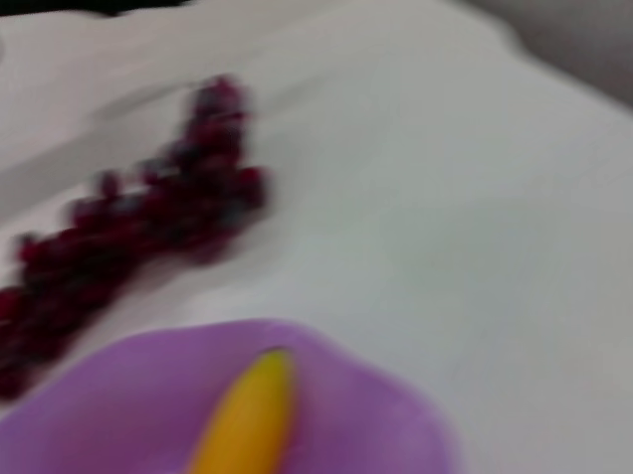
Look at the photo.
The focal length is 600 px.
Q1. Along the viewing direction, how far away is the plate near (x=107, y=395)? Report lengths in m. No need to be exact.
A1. 0.29 meters, roughly.

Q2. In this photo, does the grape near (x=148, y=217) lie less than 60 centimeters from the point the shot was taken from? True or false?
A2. True.

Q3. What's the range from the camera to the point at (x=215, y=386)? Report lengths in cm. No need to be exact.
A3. I'd say 30 centimeters.

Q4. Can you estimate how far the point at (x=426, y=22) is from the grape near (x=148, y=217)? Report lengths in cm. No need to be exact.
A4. About 38 centimeters apart.

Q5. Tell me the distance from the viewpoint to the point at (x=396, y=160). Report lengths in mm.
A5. Roughly 465 millimeters from the viewpoint.

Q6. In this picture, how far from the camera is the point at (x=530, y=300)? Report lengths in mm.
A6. 368 millimeters.

